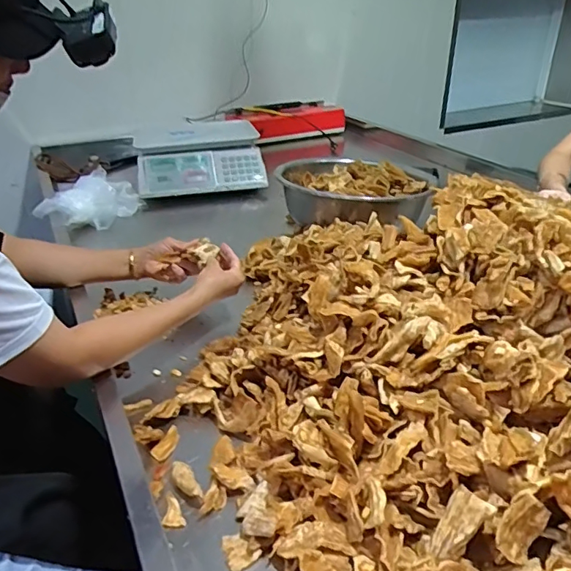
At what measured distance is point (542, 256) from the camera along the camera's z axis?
0.594 metres

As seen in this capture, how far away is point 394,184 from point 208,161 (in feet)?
1.642

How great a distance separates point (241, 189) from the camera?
1.370 m

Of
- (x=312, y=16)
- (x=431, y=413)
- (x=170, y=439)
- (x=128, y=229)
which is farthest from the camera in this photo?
(x=312, y=16)

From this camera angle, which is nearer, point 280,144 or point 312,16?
point 280,144

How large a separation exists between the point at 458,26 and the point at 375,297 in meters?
2.080

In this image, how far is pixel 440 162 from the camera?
63.38 inches

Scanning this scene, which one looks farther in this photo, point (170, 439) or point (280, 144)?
point (280, 144)

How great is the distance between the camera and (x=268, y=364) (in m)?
0.644

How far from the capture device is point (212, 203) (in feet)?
4.451

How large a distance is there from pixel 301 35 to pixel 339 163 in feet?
3.055

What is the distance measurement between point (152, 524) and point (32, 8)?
51.5 cm

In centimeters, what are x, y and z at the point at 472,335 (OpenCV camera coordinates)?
(21.1, 5.7, 57.9)

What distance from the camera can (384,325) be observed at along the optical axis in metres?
0.583

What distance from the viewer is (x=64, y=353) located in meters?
0.573

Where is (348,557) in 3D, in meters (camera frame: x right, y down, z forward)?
(0.056, 0.241, 0.456)

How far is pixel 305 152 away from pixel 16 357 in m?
1.326

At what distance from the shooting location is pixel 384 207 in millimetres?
1031

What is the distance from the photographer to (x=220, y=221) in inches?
52.40

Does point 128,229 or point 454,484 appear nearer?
point 454,484

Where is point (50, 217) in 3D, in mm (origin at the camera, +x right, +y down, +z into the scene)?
(-527, -152, 1154)

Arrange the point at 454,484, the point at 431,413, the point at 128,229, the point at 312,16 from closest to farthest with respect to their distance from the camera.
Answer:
1. the point at 454,484
2. the point at 431,413
3. the point at 128,229
4. the point at 312,16

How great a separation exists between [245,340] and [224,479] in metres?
0.230
